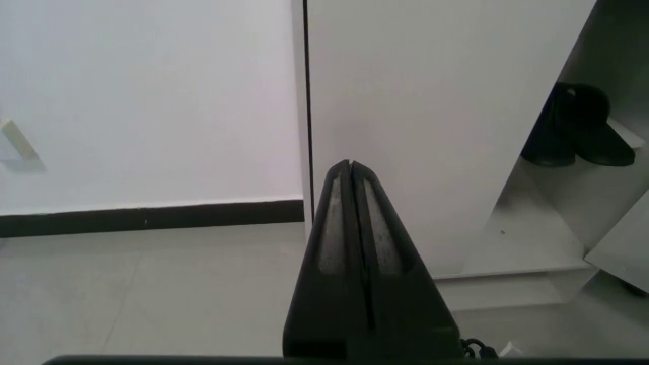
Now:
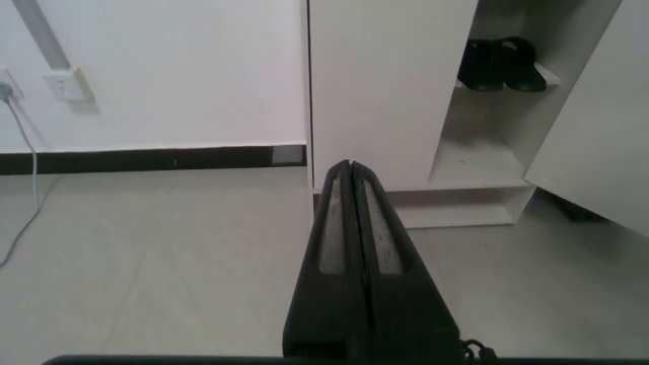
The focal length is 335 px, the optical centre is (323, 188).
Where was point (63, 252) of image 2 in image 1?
out of view
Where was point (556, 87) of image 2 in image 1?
[637, 151]
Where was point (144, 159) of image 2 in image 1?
[107, 220]
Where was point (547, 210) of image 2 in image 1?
[601, 282]
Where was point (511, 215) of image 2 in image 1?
[562, 295]
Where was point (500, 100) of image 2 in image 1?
hidden
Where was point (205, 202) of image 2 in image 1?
[181, 277]
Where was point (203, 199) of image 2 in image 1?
[178, 273]
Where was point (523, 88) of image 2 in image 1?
[602, 162]
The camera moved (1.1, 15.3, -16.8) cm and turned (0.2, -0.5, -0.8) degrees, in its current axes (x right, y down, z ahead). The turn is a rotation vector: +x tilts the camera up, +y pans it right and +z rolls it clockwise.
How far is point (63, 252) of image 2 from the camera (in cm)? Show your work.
Same point in image 1: out of view, so can't triangulate
Depth by eye ~ 77.7 cm
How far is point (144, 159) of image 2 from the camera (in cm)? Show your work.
Same point in image 1: (107, 220)
Lens distortion: small
Corrected for the turn = (107, 220) rotated by (-0.2, 0.5, 0.8) degrees = (111, 218)
Shift in y = 218 - 159 = 59 px
Pixels from centre = 218 - 188 = 30 px
Depth = (focal length * move down - pixels from centre * move ahead) / shift = (335 * 15.3 - 30 * (-16.8)) / 59 = (5125.5 - (-504)) / 59 = 5629.5 / 59 = 95.4 cm
